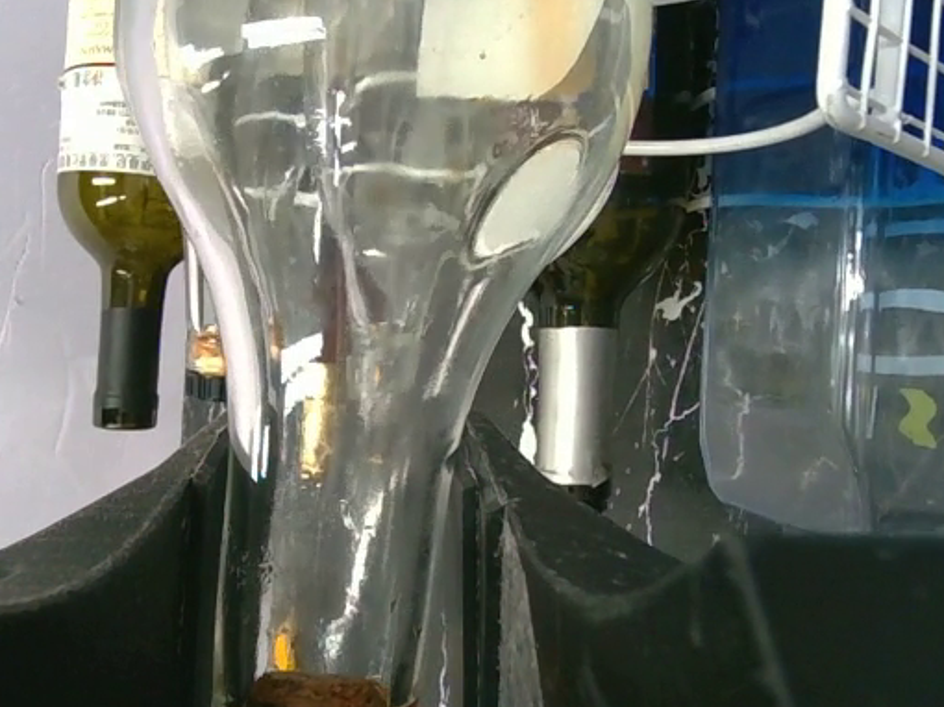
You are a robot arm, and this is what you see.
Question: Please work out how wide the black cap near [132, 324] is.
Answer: Side to side, the width of the black cap near [132, 324] is about 2.7 cm.

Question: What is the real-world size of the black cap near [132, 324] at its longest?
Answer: Measured end to end, the black cap near [132, 324] is approximately 5.6 cm.

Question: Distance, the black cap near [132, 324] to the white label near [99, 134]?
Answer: The distance separating the black cap near [132, 324] and the white label near [99, 134] is roughly 8.7 cm.

